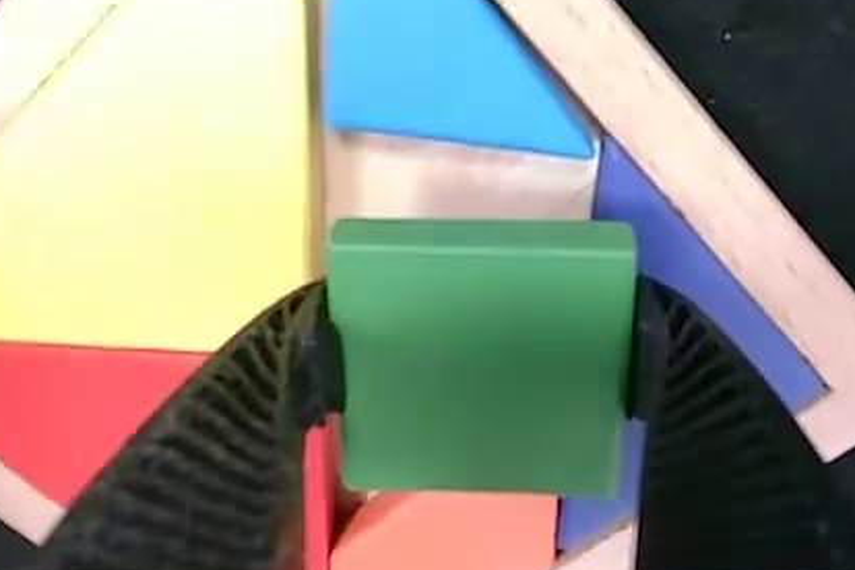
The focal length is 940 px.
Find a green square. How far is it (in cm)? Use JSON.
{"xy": [482, 354], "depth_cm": 11.7}
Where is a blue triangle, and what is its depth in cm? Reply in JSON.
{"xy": [428, 17], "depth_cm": 11.4}
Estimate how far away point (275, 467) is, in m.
0.09
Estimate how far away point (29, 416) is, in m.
0.14
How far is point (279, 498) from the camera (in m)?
0.09
